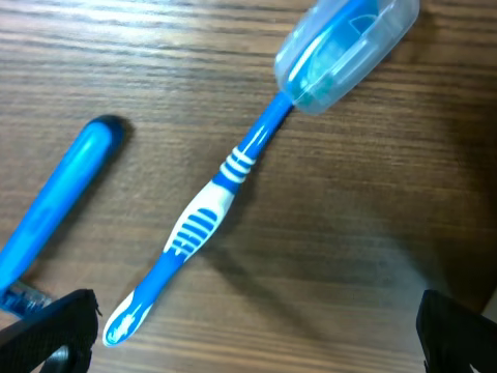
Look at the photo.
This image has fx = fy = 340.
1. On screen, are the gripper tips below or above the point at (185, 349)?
In the photo, the gripper tips are above the point at (185, 349).
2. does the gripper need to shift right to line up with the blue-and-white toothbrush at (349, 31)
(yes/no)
Yes
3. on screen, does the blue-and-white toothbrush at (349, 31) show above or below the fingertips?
In the photo, the blue-and-white toothbrush at (349, 31) is above the fingertips.
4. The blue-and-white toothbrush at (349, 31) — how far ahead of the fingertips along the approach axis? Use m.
About 0.012 m, forward only.
